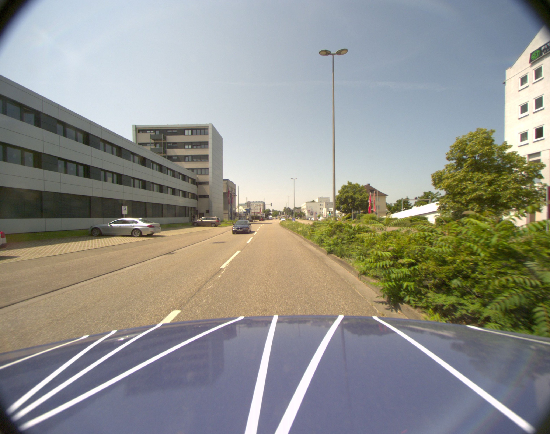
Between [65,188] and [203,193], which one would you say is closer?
[65,188]

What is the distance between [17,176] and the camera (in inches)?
554

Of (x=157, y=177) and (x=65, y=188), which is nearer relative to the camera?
(x=65, y=188)

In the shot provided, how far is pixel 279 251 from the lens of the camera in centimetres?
918

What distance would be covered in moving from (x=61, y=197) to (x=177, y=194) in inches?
765

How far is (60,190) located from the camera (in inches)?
664

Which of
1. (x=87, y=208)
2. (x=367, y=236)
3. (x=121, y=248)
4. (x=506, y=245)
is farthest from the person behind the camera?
(x=87, y=208)

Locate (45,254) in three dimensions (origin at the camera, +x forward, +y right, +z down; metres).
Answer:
(8.87, -10.59, 1.62)

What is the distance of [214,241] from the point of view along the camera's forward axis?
47.4 ft

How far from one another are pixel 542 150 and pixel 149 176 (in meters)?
45.0

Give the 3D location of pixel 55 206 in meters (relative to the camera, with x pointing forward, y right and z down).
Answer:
(16.61, -18.95, -1.10)

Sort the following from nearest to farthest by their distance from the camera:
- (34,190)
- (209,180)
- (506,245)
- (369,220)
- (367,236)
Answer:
1. (506,245)
2. (367,236)
3. (34,190)
4. (369,220)
5. (209,180)

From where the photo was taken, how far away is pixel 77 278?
567 centimetres

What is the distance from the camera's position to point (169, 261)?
8.00 metres

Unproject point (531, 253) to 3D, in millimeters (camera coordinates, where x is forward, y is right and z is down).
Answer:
(2212, 2925, 393)

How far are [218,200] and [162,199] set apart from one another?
1948 cm

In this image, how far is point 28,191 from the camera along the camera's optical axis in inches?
586

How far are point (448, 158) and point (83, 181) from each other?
35158 millimetres

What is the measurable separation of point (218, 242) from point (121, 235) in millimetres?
7630

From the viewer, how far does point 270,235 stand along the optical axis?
1695 centimetres

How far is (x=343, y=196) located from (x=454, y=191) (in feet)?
96.9

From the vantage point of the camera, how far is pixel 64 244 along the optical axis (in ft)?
37.9

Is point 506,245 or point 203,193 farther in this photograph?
point 203,193
